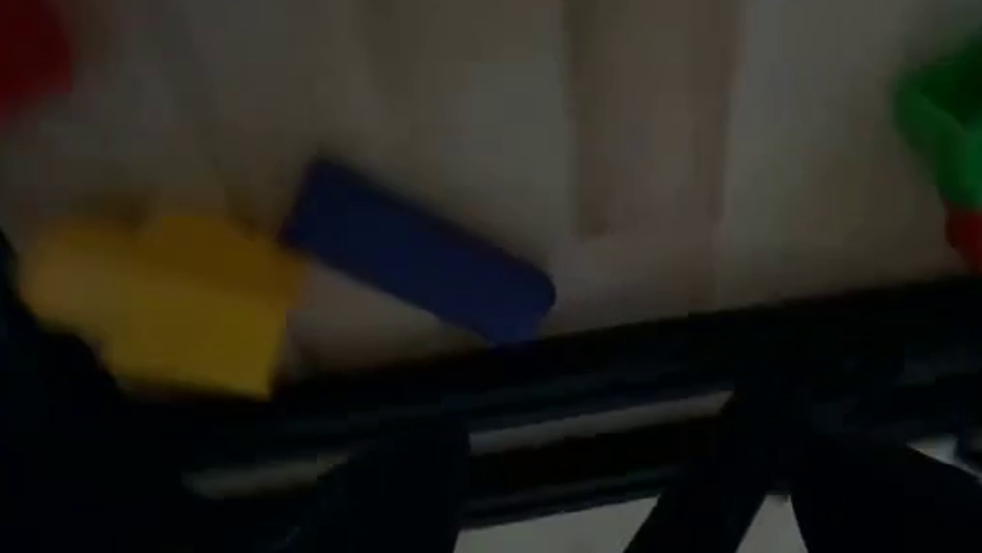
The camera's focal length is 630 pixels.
To fit around the long dark purple block, the fingers should spread 24 millimetres.
The length of the long dark purple block is about 74 millimetres.
The z-distance from the camera to the long dark purple block is 169 millimetres.
